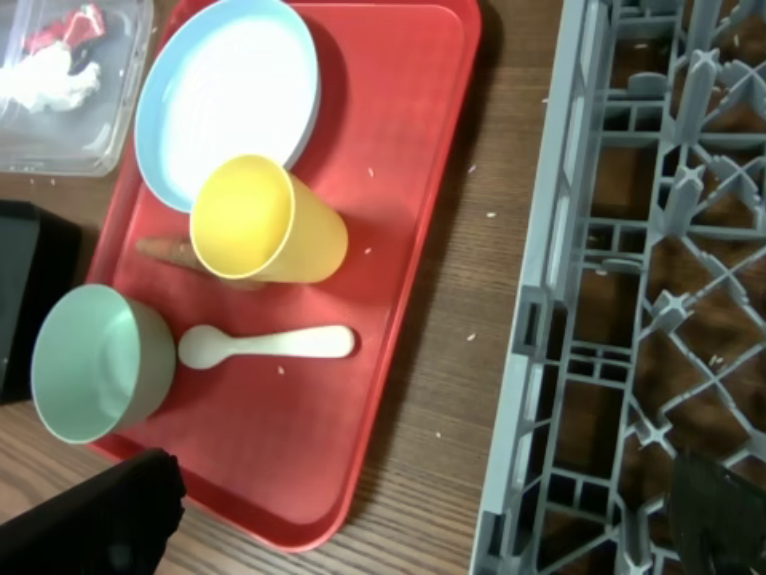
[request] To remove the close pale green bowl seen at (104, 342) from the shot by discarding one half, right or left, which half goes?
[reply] Left.
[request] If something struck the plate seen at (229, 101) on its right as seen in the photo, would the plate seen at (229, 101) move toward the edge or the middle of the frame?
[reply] The edge.
